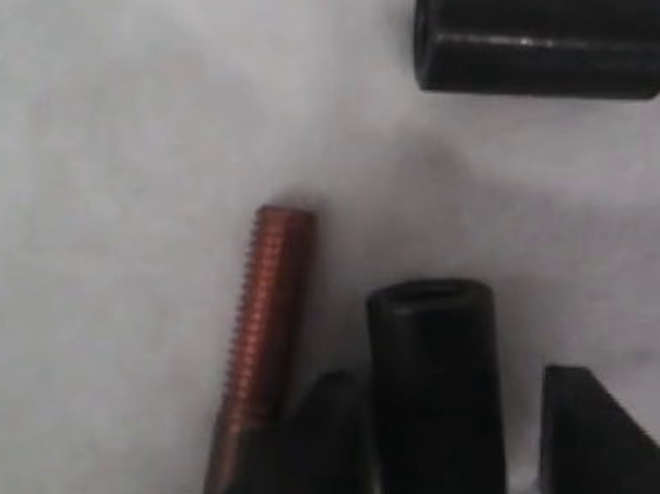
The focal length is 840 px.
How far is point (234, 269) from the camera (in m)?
0.122
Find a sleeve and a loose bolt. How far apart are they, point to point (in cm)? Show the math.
Sleeve: at (435, 358), depth: about 10.8 cm
Loose bolt: at (260, 322), depth: about 11.4 cm
Gap in the image plane: about 2.4 cm
Depth gap = 11.4 - 10.8 = 0.6 cm
Distance = sqrt(gap in the image plane^2 + depth gap^2) = sqrt(2.4^2 + 0.6^2) = 2.5 cm
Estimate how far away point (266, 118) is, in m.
0.121
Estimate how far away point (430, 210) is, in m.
0.127
